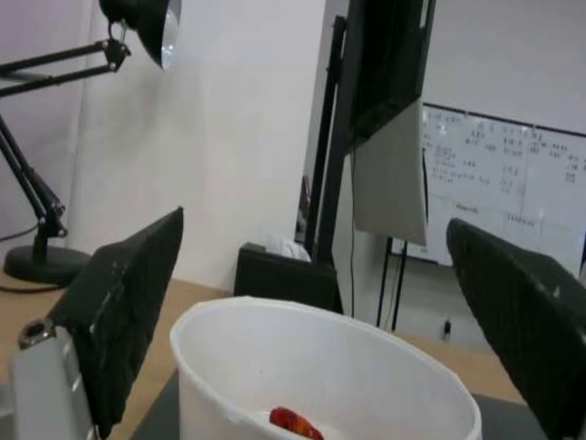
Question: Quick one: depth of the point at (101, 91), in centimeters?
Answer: It's 78.4cm away.

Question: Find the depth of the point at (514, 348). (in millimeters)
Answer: Close to 98mm.

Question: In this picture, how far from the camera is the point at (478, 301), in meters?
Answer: The camera is 0.114m from the point at (478, 301).

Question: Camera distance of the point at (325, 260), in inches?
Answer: Roughly 36.4in from the viewpoint.

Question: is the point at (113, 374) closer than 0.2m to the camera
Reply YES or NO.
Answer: YES.

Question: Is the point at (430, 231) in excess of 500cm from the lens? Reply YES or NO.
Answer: NO.

